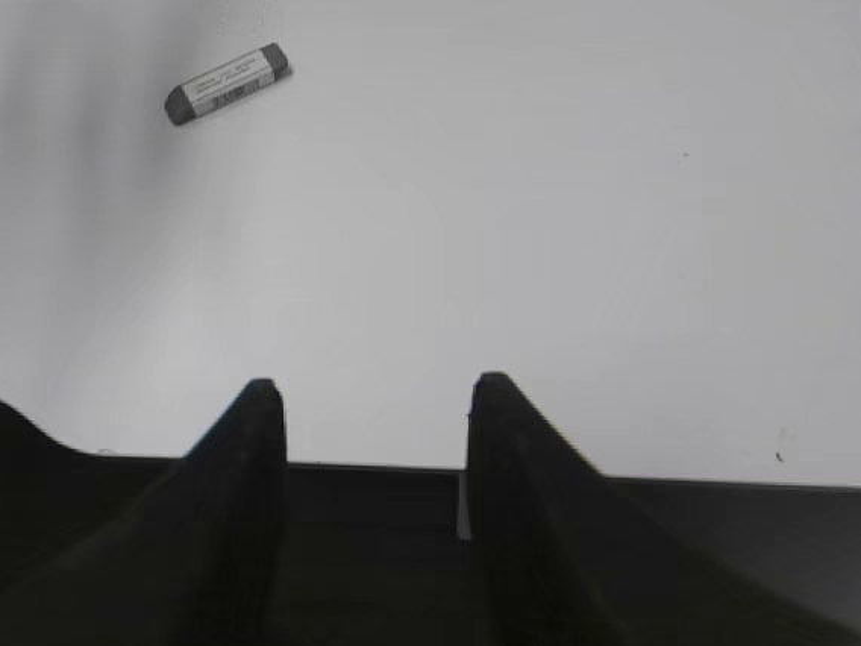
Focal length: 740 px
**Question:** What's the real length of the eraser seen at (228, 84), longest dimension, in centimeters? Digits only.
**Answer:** 6.6

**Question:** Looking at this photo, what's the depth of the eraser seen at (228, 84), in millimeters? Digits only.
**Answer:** 369

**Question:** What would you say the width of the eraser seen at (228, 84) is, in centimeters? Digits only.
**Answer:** 1.8

